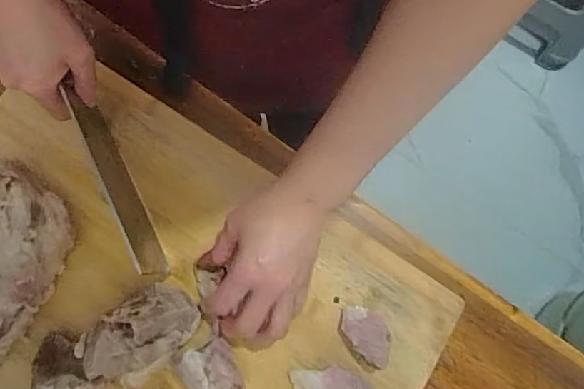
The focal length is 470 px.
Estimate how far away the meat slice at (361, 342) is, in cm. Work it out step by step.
Edge pixels: (347, 306), (385, 368)
Physical span ≈ 6.5 cm
Apparent span = √((385 − 347)² + (368 − 306)²) = 73 px
Distance from the camera = focal length × physical span / apparent span = 470 × 6.5 / 73 = 41.8 cm
